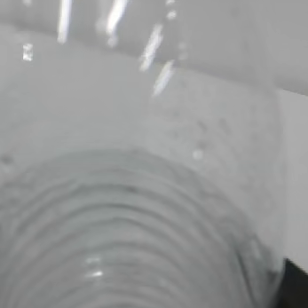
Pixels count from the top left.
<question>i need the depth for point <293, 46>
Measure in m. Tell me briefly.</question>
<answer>In camera coordinates, point <293, 46> has a depth of 0.441 m.</answer>
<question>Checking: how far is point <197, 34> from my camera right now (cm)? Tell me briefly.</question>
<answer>Seen from the camera, point <197, 34> lies at a depth of 42.1 cm.</answer>
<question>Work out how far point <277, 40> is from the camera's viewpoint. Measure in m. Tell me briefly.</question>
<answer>The depth of point <277, 40> is 0.444 m.</answer>
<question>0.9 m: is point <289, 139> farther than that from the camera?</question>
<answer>no</answer>
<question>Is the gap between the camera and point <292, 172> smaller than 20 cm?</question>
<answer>no</answer>
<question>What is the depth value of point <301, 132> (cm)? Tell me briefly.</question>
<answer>The camera is separated from point <301, 132> by 40.9 cm.</answer>
